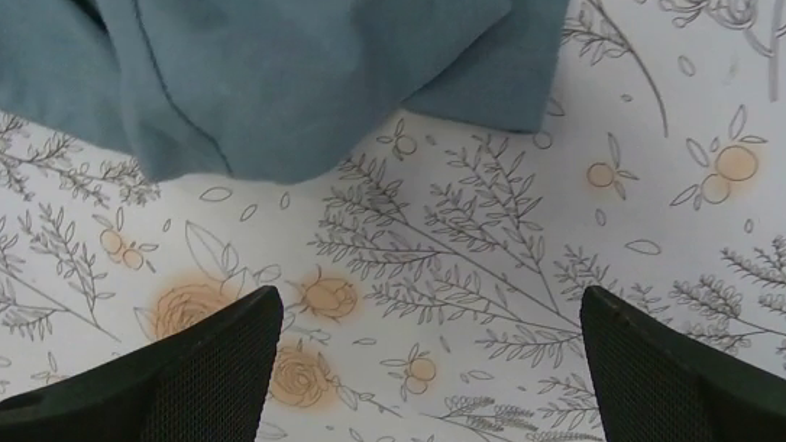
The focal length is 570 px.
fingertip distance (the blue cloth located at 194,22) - 0.10 m.
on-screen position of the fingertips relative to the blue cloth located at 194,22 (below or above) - Below.
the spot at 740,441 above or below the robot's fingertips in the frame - Below.
